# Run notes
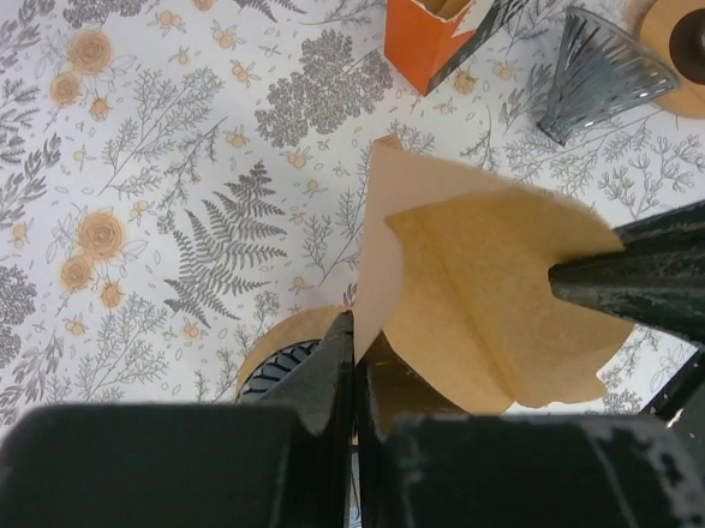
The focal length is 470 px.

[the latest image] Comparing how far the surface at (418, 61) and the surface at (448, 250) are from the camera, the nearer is the surface at (448, 250).
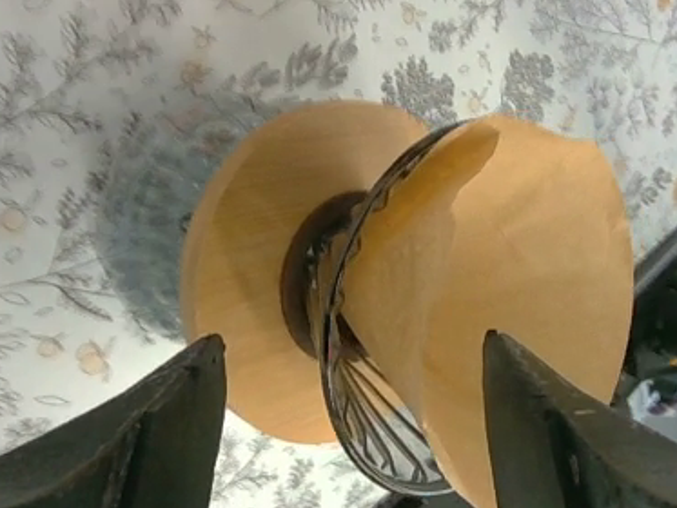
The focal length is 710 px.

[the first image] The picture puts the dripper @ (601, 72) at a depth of 37.9cm.
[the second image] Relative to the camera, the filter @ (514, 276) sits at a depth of 18.6cm.
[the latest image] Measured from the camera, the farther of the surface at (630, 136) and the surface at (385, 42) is the surface at (630, 136).
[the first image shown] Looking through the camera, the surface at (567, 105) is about 38.1cm away.
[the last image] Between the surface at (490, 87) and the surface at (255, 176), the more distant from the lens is the surface at (490, 87).
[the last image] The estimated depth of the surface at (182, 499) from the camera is 11.2cm.
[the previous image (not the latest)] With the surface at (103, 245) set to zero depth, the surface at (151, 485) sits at -40.5cm.
